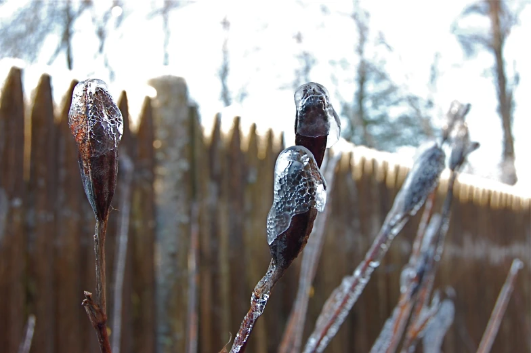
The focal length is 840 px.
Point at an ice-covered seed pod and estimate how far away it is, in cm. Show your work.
Position in the image: (97, 141)
Edge pixels: (91, 79), (102, 219)
Size in the image = sqrt((102 - 91)^2 + (219 - 79)^2) = 140 px
Actual size ≈ 4.5 cm
Depth = focal length * actual size / size in the image = 840 * 4.5 / 140 = 27.0 cm
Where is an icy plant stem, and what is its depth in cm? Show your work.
Position in the image: (256, 306)
Edge pixels: (234, 352), (275, 265)
Size in the image = sqrt((275 - 234)^2 + (352 - 265)^2) = 96 px
Actual size ≈ 3.0 cm
Depth = focal length * actual size / size in the image = 840 * 3.0 / 96 = 26.2 cm
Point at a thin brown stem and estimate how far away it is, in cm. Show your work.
Position in the image: (430, 274)
Edge pixels: (407, 349), (456, 172)
Size in the image = sqrt((456 - 407)^2 + (349 - 172)^2) = 184 px
Actual size ≈ 10.4 cm
Depth = focal length * actual size / size in the image = 840 * 10.4 / 184 = 47.5 cm
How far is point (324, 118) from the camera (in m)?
0.267
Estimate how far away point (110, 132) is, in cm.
26.6
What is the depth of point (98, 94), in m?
0.265
